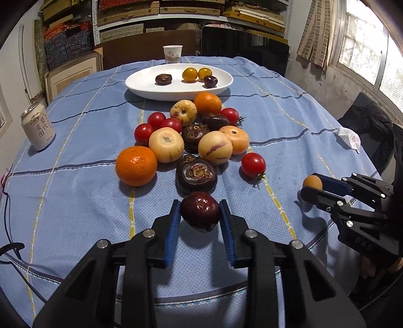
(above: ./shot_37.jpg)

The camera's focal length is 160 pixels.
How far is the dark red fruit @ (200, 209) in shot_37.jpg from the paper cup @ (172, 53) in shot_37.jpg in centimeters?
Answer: 56.2 cm.
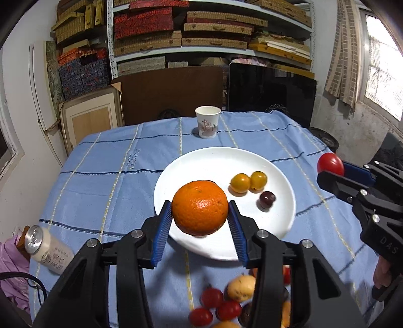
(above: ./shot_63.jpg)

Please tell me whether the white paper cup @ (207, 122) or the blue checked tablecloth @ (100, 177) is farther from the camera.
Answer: The white paper cup.
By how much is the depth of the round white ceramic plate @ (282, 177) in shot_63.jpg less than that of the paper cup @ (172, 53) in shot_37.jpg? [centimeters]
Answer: 15.9 cm.
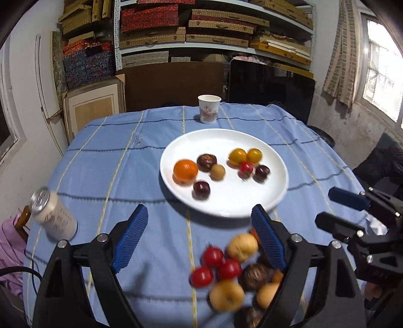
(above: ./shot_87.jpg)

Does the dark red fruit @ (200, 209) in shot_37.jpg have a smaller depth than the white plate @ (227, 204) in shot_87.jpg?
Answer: Yep.
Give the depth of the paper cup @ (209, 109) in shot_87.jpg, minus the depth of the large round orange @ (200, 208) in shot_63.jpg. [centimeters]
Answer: 35.5 cm.
